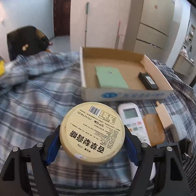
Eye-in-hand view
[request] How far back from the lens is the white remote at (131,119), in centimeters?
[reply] 14.7 cm.
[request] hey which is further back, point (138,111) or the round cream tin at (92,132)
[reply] Point (138,111).
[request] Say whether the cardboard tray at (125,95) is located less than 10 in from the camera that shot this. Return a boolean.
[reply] True
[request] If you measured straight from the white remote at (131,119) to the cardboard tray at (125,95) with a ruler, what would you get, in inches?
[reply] 1.9 in.
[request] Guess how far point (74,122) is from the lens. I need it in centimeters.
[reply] 8.7 cm.
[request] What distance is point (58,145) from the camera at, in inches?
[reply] 3.2 in.
